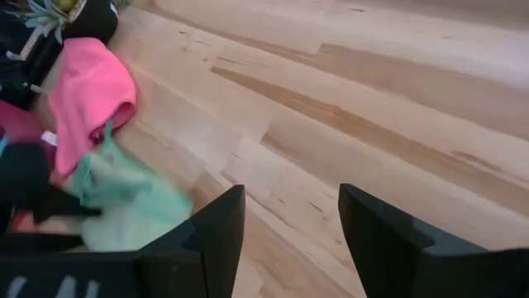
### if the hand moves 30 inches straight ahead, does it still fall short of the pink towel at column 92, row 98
No

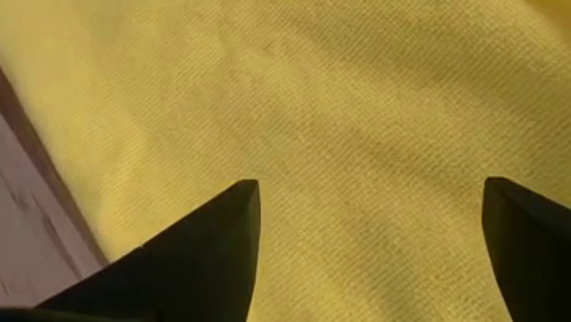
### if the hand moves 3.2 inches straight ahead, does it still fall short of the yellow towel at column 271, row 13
Yes

